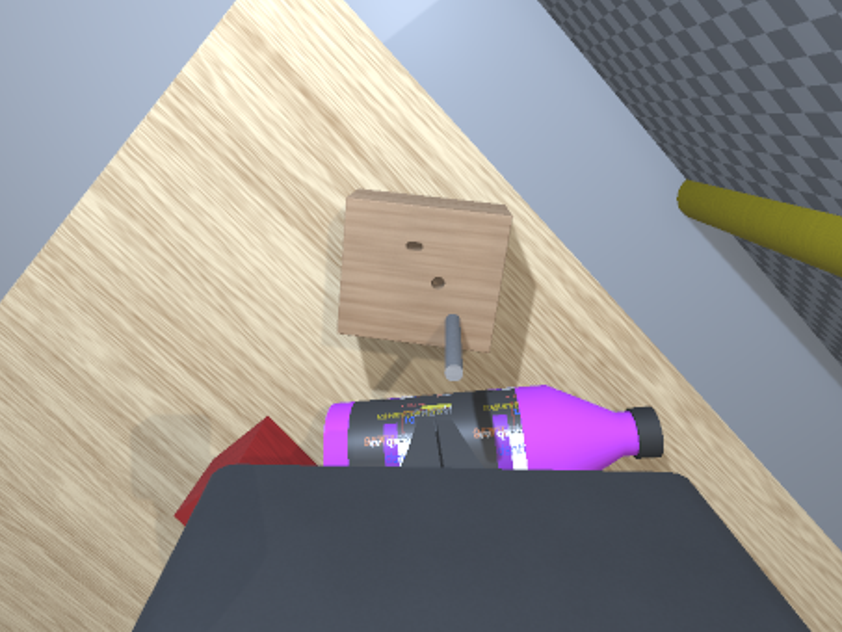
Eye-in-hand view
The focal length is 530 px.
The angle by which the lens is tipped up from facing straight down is 20 degrees.
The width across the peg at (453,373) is 0.8 cm.
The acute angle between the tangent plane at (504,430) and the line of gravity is 45 degrees.
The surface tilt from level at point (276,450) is 90 degrees.
